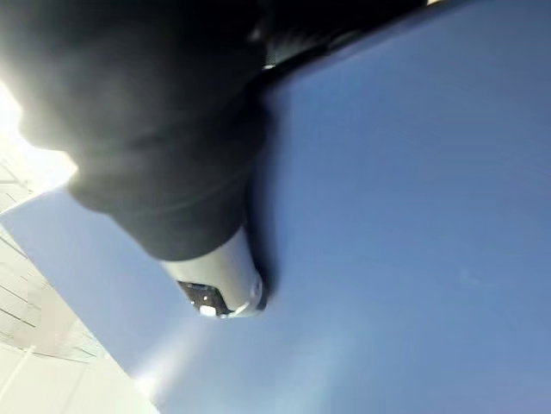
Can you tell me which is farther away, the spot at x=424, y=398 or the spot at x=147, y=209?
The spot at x=424, y=398
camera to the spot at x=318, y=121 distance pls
7.3 cm
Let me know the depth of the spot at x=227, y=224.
7.8 cm
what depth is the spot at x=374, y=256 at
9.6 cm
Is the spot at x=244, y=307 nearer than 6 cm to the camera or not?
No
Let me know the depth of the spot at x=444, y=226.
8.1 cm
